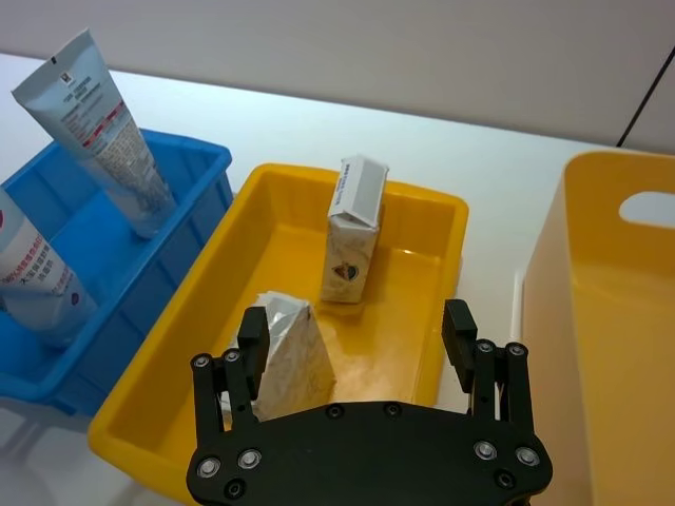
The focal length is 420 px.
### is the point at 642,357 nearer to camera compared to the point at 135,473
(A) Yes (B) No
(B) No

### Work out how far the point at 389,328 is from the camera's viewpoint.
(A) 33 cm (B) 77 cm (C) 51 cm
(A) 33 cm

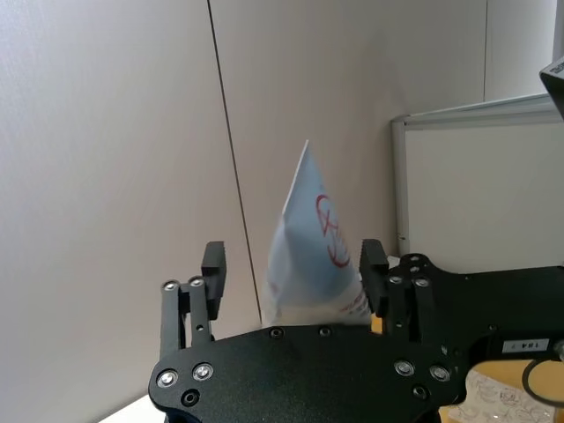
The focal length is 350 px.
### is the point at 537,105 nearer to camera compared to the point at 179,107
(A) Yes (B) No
(B) No

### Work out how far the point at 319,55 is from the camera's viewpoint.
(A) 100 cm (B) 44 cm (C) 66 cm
(C) 66 cm

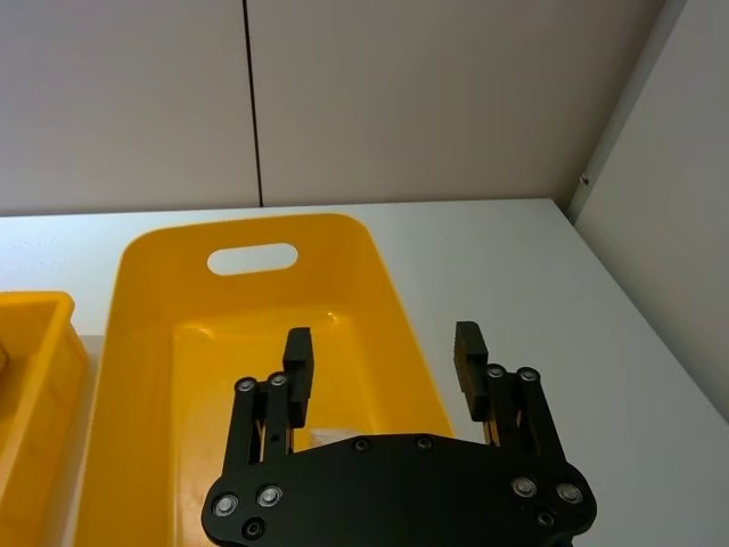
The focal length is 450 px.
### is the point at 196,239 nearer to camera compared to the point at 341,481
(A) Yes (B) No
(B) No

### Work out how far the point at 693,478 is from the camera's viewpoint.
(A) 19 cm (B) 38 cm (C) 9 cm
(B) 38 cm

